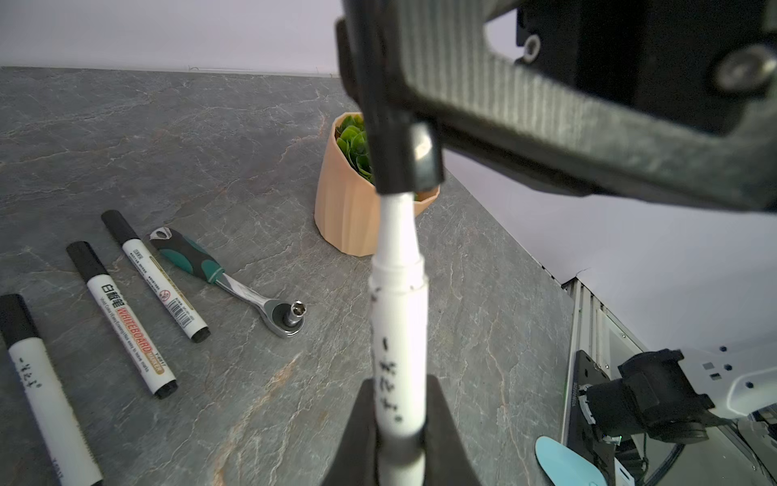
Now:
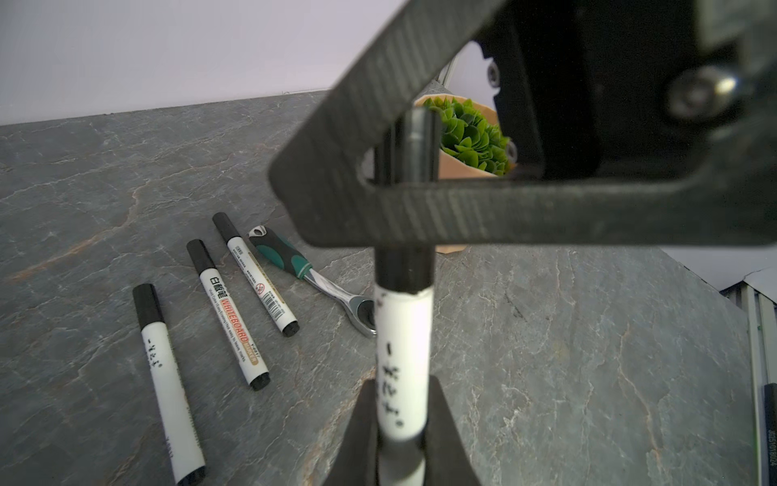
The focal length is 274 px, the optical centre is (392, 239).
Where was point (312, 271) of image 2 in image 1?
[225, 275]
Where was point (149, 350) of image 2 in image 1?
[22, 370]
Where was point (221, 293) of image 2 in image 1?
[117, 302]
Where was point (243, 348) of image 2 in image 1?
[146, 358]
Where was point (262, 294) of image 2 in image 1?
[168, 301]
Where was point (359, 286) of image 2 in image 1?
[274, 289]
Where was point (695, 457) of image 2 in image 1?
[527, 406]
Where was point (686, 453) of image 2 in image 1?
[522, 405]
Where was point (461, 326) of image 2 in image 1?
[369, 322]
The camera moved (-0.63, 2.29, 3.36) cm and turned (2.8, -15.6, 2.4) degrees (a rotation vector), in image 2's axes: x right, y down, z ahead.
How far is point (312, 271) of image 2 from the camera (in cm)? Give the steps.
In image 1: (225, 275)
Lens distortion: small
With the camera's turn undone = (225, 275) rotated by (-2.8, 15.6, -2.4) degrees = (315, 289)
Shift in y = 289 - 271 = 18 px
Pixels from centre = 289 - 239 = 50 px
Depth = (focal length · move down - pixels from centre · move ahead) / shift = (274 · 2.29 - 50 · 3.36) / 18 = (627.46 - 168) / 18 = 459.46 / 18 = 25.5 cm
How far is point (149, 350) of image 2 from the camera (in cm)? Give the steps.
In image 1: (22, 370)
Lens distortion: small
With the camera's turn undone = (22, 370) rotated by (-2.8, 15.6, -2.4) degrees = (178, 362)
Shift in x = 178 - 149 = 29 px
Pixels from centre = 178 - 392 = -214 px
Depth = (focal length · move right - pixels from centre · move ahead) / shift = (274 · (-0.63) - (-214) · 3.36) / 29 = (-172.62 - (-719.04)) / 29 = 546.42 / 29 = 18.8 cm
